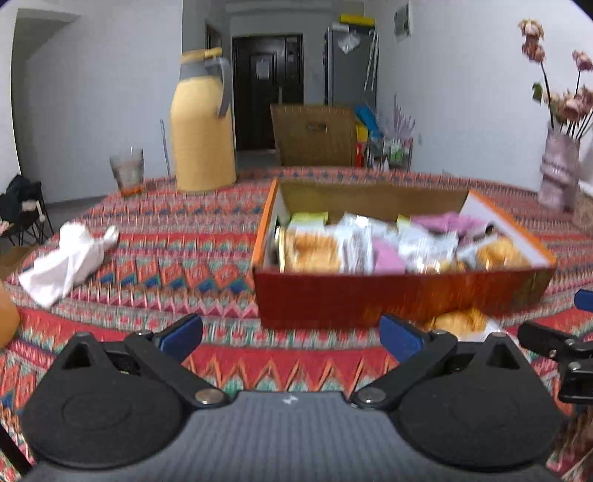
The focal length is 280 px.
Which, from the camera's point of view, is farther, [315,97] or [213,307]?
[315,97]

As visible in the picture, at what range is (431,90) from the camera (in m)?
1.468

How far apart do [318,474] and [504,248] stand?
0.918 ft

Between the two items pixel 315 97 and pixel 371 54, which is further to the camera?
pixel 315 97

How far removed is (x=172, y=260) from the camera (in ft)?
1.094

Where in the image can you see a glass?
(127, 171)

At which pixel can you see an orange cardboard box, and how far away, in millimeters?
[389, 297], 209 millimeters

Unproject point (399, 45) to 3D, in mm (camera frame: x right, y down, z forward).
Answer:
(929, -1748, 1783)

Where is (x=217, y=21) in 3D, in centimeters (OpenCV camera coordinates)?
(-103.2, -312.5, 277.7)

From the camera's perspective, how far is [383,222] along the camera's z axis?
416 mm

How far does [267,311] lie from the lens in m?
0.222

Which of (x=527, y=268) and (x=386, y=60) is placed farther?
(x=386, y=60)

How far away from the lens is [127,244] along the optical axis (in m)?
0.368

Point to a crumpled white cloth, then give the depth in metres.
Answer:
(66, 263), 0.266 metres

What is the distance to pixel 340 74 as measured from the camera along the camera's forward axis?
2506mm

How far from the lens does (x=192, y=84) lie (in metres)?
0.462

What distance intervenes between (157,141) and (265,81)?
2502 mm

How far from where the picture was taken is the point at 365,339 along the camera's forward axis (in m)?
0.224

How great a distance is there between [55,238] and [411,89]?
2305mm

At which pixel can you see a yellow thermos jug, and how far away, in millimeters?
(202, 126), 494 millimeters

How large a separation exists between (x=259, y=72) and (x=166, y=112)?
94.15 inches
